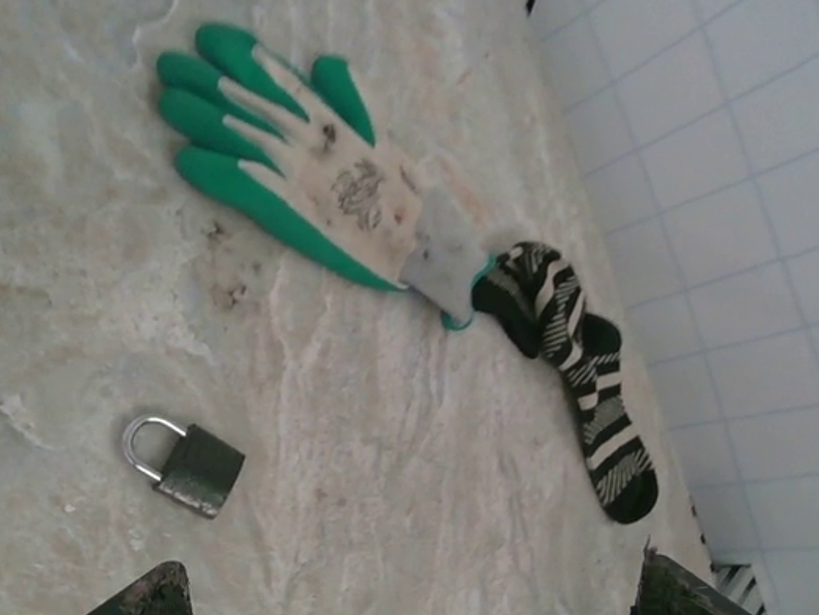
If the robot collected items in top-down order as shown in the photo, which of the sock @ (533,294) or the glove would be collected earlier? The glove.
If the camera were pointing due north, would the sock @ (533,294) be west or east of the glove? East.
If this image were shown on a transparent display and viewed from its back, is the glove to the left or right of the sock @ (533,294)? Right.
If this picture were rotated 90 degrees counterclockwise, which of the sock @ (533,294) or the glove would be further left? The glove.
